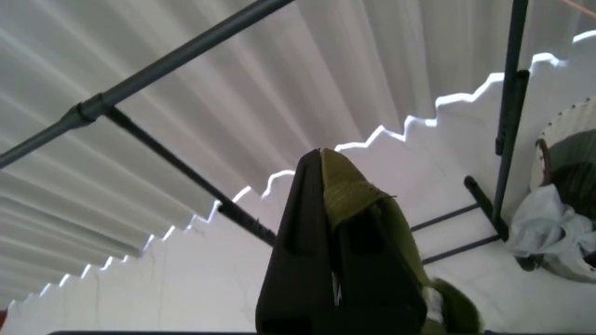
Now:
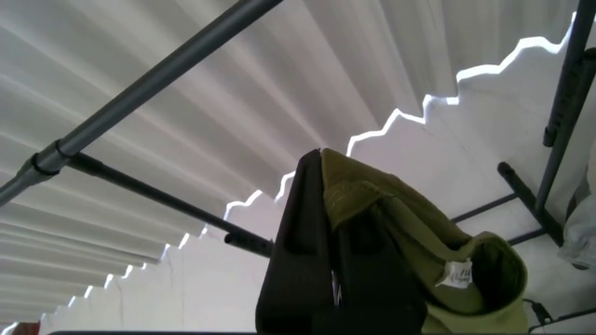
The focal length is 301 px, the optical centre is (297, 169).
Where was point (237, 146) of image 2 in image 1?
[232, 143]
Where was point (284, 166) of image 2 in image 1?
[273, 165]
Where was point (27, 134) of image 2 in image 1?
[39, 109]
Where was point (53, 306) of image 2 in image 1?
[25, 293]
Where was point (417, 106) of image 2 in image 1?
[399, 125]
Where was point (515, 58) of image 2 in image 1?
[486, 89]
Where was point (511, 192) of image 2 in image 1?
[474, 202]
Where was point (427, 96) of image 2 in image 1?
[409, 117]
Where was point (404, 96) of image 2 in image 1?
[388, 114]
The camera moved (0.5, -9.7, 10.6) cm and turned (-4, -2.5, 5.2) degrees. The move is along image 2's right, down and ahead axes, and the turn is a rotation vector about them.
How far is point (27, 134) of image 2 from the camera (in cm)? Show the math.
Match in image 1: (39, 109)
Lens distortion: small
With the camera's turn undone = (39, 109) rotated by (4, 2.5, -5.2) degrees = (53, 112)
Parallax in x = 53 - 27 = 26 px
Pixels from centre = 53 - 297 = -244 px
Depth = (focal length * move right - pixels from centre * move ahead) / parallax = (301 * 0.5 - (-244) * 10.6) / 26 = (150.5 - (-2586.4)) / 26 = 2736.9 / 26 = 105.3 cm
